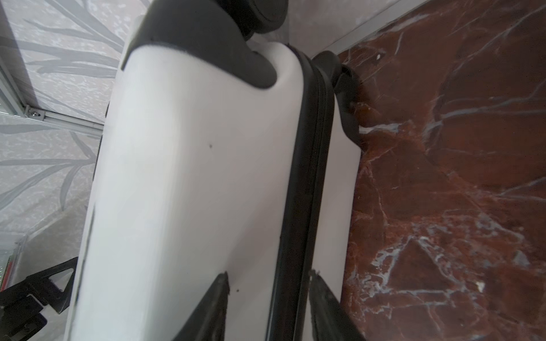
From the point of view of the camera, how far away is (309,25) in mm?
275

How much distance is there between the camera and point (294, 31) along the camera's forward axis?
0.935 ft

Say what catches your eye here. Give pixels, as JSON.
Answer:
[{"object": "black zip band", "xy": [304, 177]}]

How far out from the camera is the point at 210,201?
0.09 meters

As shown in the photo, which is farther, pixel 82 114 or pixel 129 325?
pixel 82 114

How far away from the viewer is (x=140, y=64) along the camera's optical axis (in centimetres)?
7.9

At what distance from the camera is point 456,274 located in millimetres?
155

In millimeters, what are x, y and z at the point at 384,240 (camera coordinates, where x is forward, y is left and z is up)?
(192, -109, -64)

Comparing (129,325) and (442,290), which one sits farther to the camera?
(442,290)

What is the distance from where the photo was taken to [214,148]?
0.09m

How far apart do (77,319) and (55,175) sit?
28.53 inches

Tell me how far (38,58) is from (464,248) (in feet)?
2.18

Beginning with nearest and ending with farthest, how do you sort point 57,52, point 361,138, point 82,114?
point 361,138 < point 57,52 < point 82,114

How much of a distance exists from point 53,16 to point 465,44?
0.50 m

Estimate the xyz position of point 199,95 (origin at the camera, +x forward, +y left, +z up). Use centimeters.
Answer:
(8.2, 3.1, 3.0)

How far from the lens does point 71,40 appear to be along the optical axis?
310mm

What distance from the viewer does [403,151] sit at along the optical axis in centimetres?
19.3

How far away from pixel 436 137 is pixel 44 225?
88.3 centimetres
